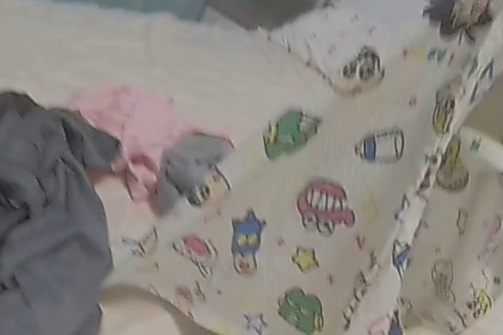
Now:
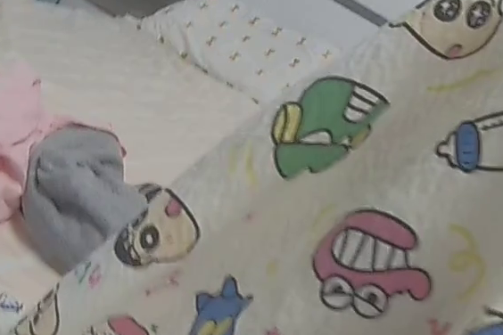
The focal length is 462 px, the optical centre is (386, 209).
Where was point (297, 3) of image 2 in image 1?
[411, 11]
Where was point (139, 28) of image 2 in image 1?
[269, 39]
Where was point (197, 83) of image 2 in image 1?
[316, 88]
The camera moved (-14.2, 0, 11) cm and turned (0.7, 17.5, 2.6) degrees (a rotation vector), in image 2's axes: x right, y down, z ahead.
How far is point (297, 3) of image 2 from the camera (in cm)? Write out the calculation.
In image 1: (411, 11)
Lens distortion: too large to triangulate
Depth ≈ 161.2 cm
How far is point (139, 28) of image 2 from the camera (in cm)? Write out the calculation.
In image 1: (269, 39)
Lens distortion: too large to triangulate
Depth ≈ 137.9 cm
